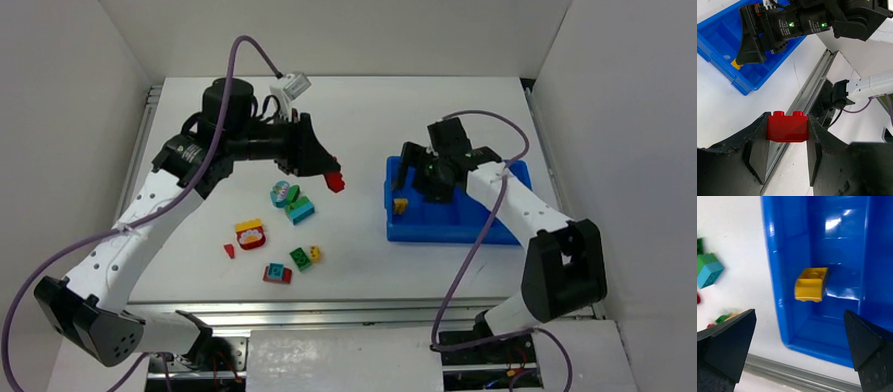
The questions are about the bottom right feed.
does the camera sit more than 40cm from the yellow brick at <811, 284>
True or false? False.
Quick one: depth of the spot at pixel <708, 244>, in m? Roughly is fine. 0.32m.
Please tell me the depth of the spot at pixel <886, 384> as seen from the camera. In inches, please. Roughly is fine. 3in.
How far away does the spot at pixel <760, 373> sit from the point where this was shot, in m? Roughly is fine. 0.43m.
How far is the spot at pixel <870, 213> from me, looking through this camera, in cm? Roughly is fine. 17cm.
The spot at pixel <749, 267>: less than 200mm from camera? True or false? False.
